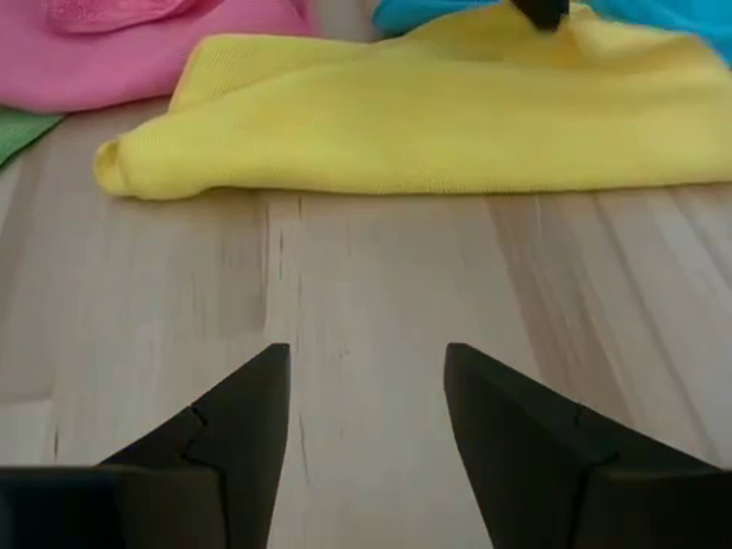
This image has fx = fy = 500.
Query: Checking: how far is the spot at pixel [357, 261] from my camera right now?
Result: About 23.3 cm
Query: Estimate the distance from the camera to the spot at pixel [301, 394].
Result: About 20.1 cm
Query: Estimate the true distance between the spot at pixel [433, 263] and the spot at pixel [357, 261].
Result: About 3.5 cm
Query: What is the depth value of the spot at pixel [491, 464]?
Result: About 8.5 cm
